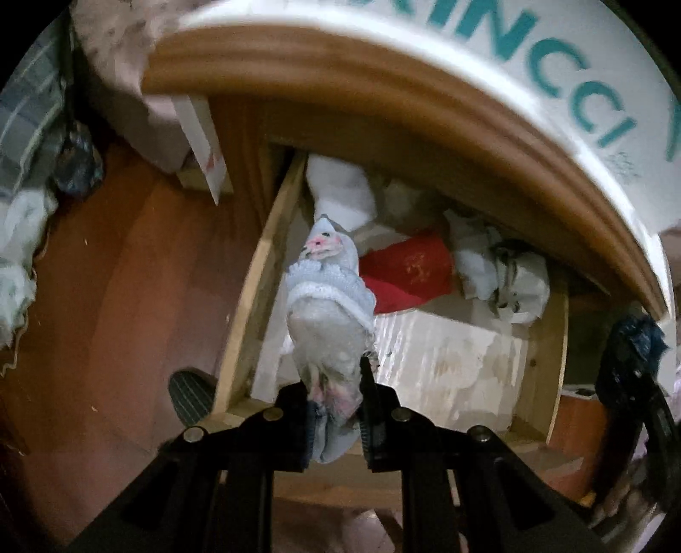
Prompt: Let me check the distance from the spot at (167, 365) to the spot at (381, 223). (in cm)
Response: approximately 51.4 centimetres

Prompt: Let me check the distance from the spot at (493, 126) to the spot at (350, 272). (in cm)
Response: approximately 9.7 centimetres

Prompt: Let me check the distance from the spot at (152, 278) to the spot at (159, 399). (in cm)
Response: approximately 27.7 centimetres

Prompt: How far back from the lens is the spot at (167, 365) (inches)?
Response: approximately 18.4 inches

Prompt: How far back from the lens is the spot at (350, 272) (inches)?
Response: approximately 5.3 inches

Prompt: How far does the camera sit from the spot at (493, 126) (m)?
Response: approximately 0.067 metres

